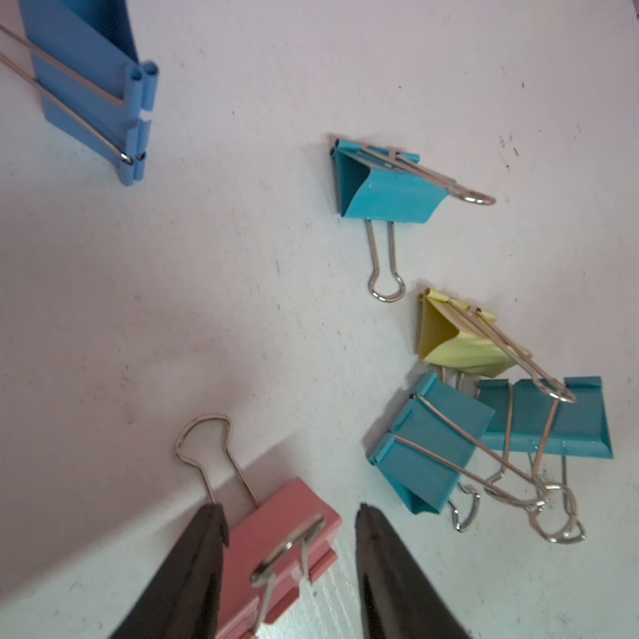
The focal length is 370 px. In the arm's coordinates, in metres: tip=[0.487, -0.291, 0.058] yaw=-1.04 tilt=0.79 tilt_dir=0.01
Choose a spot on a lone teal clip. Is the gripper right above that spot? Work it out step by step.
Lone teal clip: pixel (388, 189)
Spot straight below the gripper: (234, 492)
Error right in the picture ~ 0.058 m
Error up in the picture ~ 0.112 m
Picture right, in the arm's axes = (cos(yaw), sin(yaw)) = (cos(-1.04), sin(-1.04)) = (0.506, -0.862)
Picture up, in the arm's axes = (-sin(yaw), cos(yaw)) = (0.862, 0.506)
Move = error right * picture right + error up * picture up = 0.058 * (0.506, -0.862) + 0.112 * (0.862, 0.506) = (0.126, 0.007) m
New position = tip + move = (0.487, -0.291) + (0.126, 0.007) = (0.613, -0.284) m
Distance to move = sqrt(0.126**2 + 0.007**2) = 0.126 m
Lined up (within 0.02 m)? 0.126 >= 0.02, so no
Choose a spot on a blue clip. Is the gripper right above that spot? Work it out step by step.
Blue clip: pixel (83, 72)
Spot straight below the gripper: (234, 492)
Error right in the picture ~ -0.056 m
Error up in the picture ~ 0.106 m
Picture right, in the arm's axes = (cos(yaw), sin(yaw)) = (cos(-1.04), sin(-1.04)) = (0.506, -0.862)
Picture up, in the arm's axes = (-sin(yaw), cos(yaw)) = (0.862, 0.506)
Move = error right * picture right + error up * picture up = -0.056 * (0.506, -0.862) + 0.106 * (0.862, 0.506) = (0.063, 0.102) m
New position = tip + move = (0.487, -0.291) + (0.063, 0.102) = (0.550, -0.189) m
Distance to move = sqrt(0.063**2 + 0.102**2) = 0.120 m
Lined up (within 0.02 m)? 0.120 >= 0.02, so no
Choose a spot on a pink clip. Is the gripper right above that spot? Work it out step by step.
Pink clip: pixel (271, 559)
Spot straight below the gripper: (234, 492)
Error right in the picture ~ 0.003 m
Error up in the picture ~ -0.013 m
Picture right, in the arm's axes = (cos(yaw), sin(yaw)) = (cos(-1.04), sin(-1.04)) = (0.506, -0.862)
Picture up, in the arm's axes = (-sin(yaw), cos(yaw)) = (0.862, 0.506)
Move = error right * picture right + error up * picture up = 0.003 * (0.506, -0.862) + (-0.013) * (0.862, 0.506) = (-0.010, -0.009) m
New position = tip + move = (0.487, -0.291) + (-0.010, -0.009) = (0.477, -0.300) m
Distance to move = sqrt((-0.010)**2 + (-0.009)**2) = 0.013 m
Lined up (within 0.02 m)? 0.013 < 0.02, so yes
